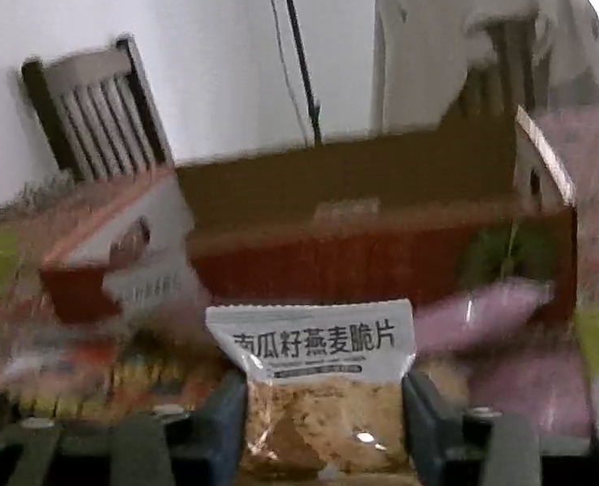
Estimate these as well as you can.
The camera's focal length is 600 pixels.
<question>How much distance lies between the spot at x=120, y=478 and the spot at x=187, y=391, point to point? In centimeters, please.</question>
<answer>21.6 cm</answer>
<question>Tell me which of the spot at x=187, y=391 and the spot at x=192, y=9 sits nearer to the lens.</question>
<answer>the spot at x=187, y=391</answer>
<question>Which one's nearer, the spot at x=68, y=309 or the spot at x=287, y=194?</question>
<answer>the spot at x=68, y=309</answer>
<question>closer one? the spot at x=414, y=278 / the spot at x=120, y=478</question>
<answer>the spot at x=120, y=478</answer>
